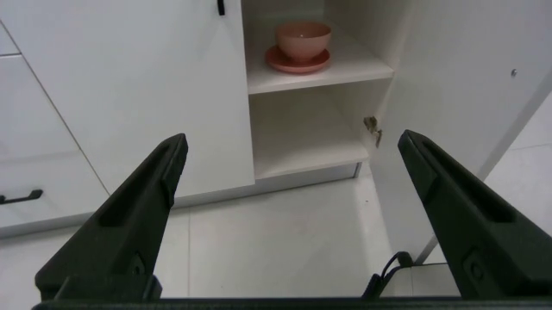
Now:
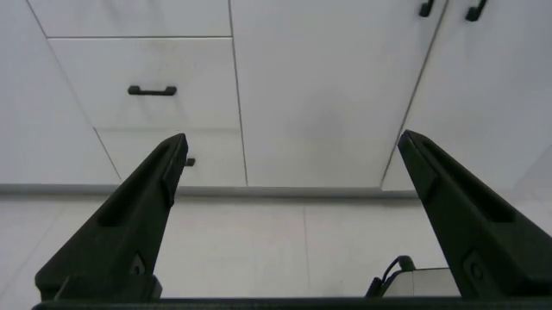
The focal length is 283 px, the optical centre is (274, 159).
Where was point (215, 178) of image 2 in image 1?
[75, 205]
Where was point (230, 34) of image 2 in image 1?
[18, 51]
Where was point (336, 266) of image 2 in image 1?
[215, 275]
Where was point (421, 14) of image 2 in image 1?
[220, 13]
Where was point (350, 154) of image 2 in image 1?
[211, 159]
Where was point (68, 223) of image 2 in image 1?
out of view
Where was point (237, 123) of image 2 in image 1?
[73, 145]
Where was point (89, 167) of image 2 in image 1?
out of view
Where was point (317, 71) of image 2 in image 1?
[137, 80]
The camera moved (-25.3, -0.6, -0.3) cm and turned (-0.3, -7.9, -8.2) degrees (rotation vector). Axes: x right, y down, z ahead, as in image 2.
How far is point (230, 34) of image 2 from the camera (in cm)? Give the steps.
In image 1: (18, 51)
Lens distortion: small
Corrected for the turn = (18, 51) rotated by (0.3, 7.9, 8.2) degrees = (96, 31)
Parallax in x = 96 - 230 = -134 px
Pixels from centre = 96 - 274 = -178 px
Depth = (focal length * move right - pixels from centre * move ahead) / parallax = (283 * (-25.3) - (-178) * (-0.3)) / (-134) = (-7159.9 - 53.4) / (-134) = -7213.3 / (-134) = 53.8 cm
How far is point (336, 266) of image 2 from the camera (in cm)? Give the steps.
In image 1: (215, 275)
Lens distortion: small
Corrected for the turn = (215, 275) rotated by (0.3, 7.9, 8.2) degrees = (239, 264)
Parallax in x = 239 - 336 = -97 px
Pixels from centre = 239 - 274 = -35 px
Depth = (focal length * move right - pixels from centre * move ahead) / parallax = (283 * (-25.3) - (-35) * (-0.3)) / (-97) = (-7159.9 - 10.5) / (-97) = -7170.4 / (-97) = 73.9 cm
